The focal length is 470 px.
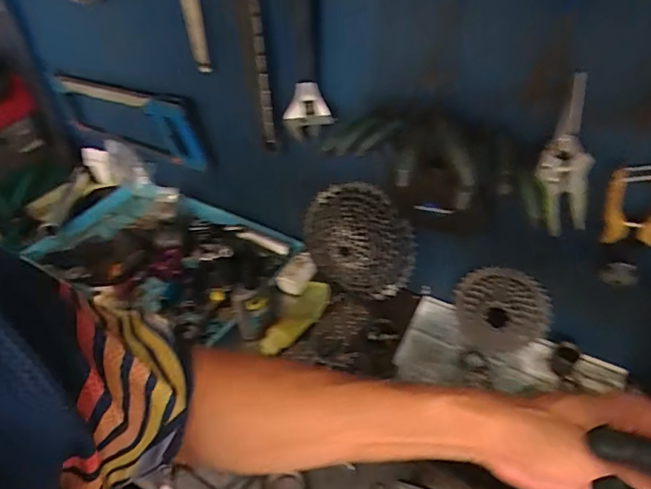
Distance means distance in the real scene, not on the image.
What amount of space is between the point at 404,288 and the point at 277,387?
437 millimetres

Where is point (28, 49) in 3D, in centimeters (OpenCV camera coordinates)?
(-58.9, -38.7, 94.1)

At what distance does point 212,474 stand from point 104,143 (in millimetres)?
749

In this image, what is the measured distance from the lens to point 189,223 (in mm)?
920

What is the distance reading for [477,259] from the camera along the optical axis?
688mm

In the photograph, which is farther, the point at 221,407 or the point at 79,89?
the point at 79,89

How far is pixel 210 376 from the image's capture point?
353 millimetres

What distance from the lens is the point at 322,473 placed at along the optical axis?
59.4 cm

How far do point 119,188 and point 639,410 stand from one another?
1.014 metres

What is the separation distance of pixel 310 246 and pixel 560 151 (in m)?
0.433

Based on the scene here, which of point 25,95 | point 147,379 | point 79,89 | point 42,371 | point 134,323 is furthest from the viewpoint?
point 25,95

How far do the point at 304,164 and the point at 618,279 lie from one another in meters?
0.471

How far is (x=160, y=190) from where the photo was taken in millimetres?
1002

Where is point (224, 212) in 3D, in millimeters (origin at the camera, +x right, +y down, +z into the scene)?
(-207, -65, 968)

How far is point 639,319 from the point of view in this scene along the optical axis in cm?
62.8

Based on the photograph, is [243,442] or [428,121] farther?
[428,121]

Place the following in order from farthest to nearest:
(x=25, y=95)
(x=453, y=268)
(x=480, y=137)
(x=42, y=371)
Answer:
(x=25, y=95)
(x=453, y=268)
(x=480, y=137)
(x=42, y=371)

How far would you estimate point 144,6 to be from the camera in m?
0.655

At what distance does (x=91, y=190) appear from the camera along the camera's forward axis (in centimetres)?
107.8

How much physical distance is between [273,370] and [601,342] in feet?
1.708

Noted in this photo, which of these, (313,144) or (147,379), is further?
(313,144)

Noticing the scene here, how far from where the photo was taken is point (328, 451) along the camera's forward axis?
351 millimetres

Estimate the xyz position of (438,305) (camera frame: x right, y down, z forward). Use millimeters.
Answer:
(189, 101, 792)
